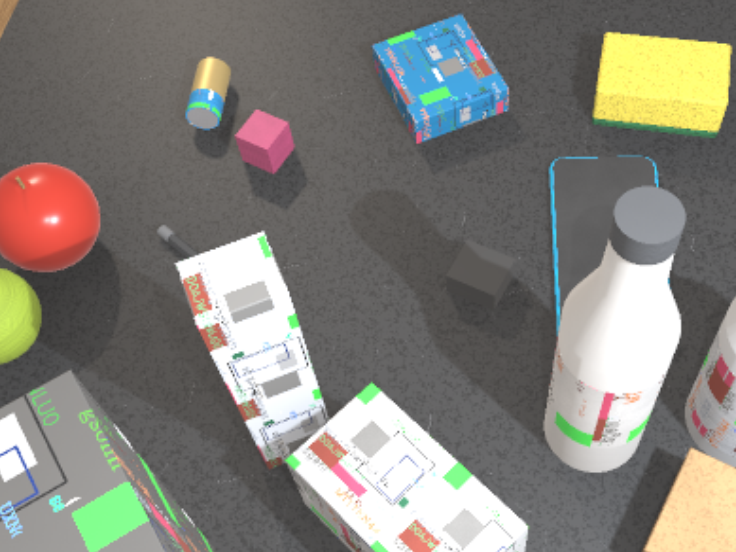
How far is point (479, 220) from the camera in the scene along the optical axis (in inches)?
27.67

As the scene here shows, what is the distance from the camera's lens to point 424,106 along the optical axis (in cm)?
72.9

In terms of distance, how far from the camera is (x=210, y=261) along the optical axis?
476mm

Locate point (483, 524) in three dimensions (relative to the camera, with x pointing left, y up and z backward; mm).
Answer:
(-61, -131, -508)

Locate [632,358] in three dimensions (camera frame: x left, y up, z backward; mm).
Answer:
(-129, -40, -473)

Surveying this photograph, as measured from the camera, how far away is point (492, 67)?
0.744 metres

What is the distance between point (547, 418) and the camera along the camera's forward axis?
0.592 metres

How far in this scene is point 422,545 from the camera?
0.506m

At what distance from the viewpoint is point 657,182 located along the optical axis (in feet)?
2.287

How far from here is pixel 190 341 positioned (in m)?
0.672

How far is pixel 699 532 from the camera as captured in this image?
0.531 metres
